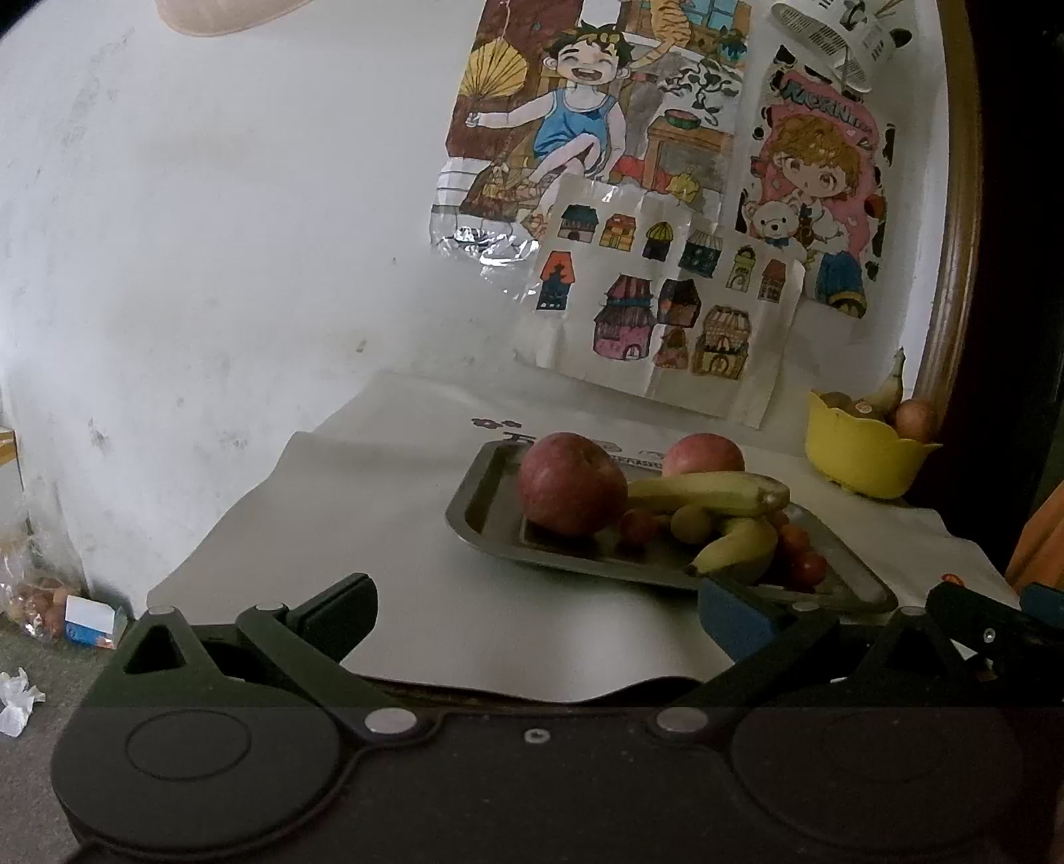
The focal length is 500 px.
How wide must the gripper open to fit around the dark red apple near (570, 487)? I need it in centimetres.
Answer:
7.1 centimetres wide.
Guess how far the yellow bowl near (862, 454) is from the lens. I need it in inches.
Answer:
I'd say 20.3 inches.
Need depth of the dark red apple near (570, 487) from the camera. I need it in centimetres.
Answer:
Approximately 29.3 centimetres.
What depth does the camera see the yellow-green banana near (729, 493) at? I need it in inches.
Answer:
About 12.2 inches.
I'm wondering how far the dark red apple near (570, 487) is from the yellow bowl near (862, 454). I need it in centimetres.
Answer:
Estimated: 44.1 centimetres.
